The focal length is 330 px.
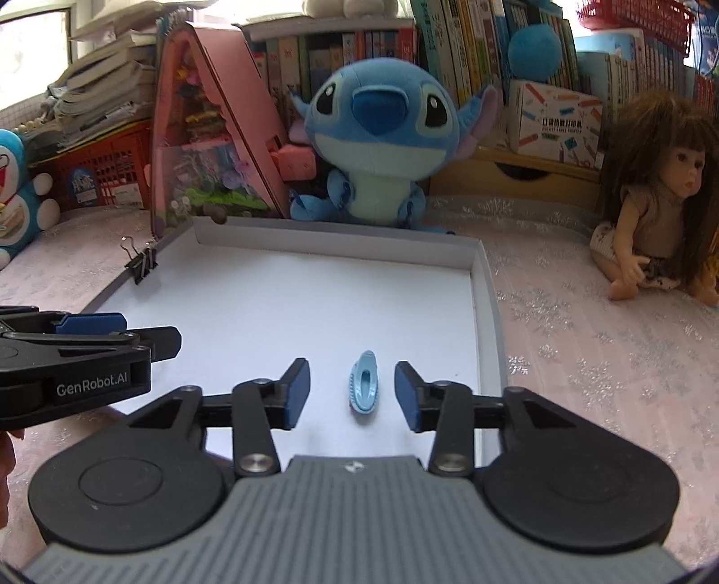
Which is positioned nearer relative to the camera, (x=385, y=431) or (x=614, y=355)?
(x=385, y=431)

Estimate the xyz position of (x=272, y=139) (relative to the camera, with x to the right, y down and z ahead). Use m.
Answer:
(-0.092, -0.161, 0.330)

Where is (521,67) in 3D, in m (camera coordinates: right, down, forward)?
(0.201, -0.268, 0.306)

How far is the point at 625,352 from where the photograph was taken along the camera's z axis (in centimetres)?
20.7

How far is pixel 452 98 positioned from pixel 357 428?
1.318 feet

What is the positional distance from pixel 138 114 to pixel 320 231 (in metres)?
0.33

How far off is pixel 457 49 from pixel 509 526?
18.58 inches

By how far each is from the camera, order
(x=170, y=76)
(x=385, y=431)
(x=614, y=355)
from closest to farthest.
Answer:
(x=385, y=431), (x=614, y=355), (x=170, y=76)

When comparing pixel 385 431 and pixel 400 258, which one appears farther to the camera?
pixel 400 258

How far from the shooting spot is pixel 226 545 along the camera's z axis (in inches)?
1.38

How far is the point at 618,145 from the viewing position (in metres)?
0.25

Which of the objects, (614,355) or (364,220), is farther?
(364,220)

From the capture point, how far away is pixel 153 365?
0.20 meters

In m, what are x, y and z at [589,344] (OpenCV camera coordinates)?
(0.187, 0.046, 0.218)

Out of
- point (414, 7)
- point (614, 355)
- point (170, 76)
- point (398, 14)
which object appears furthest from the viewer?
point (398, 14)

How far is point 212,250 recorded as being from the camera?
1.067 feet

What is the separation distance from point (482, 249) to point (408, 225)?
2.94 inches

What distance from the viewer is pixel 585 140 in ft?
1.05

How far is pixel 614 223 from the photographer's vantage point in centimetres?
31.2

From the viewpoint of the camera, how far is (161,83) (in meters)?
0.24

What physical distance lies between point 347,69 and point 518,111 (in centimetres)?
21.5

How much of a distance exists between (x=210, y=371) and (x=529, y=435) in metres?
0.20

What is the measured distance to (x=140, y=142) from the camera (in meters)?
0.37
